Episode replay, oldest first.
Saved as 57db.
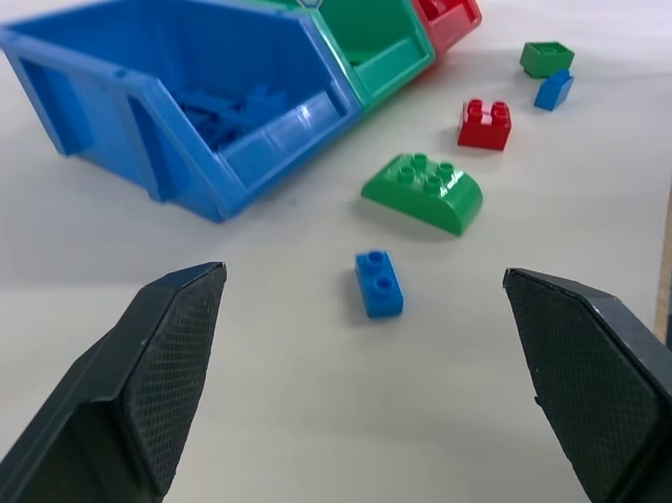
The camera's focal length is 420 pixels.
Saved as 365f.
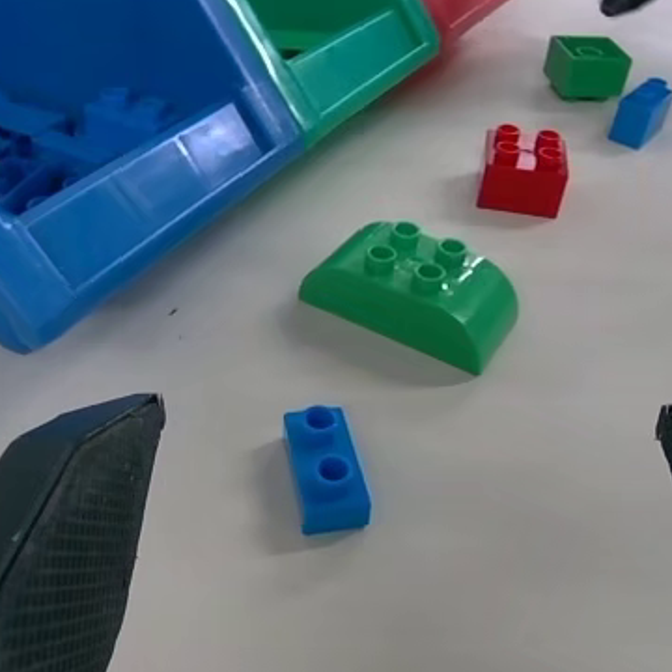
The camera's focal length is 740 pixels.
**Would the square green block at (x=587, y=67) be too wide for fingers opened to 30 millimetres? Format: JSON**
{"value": true}

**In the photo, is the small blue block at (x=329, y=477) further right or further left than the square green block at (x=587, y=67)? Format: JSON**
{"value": "left"}

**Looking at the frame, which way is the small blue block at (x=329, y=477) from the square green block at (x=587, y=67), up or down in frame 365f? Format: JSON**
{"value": "down"}

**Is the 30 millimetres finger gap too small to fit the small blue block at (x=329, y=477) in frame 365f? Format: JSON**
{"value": false}

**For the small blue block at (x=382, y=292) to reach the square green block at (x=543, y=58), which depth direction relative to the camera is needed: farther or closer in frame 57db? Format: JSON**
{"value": "farther"}

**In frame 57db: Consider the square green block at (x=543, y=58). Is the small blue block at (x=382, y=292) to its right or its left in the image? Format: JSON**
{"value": "left"}

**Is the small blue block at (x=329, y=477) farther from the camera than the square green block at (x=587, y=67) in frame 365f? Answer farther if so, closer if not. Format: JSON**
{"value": "closer"}

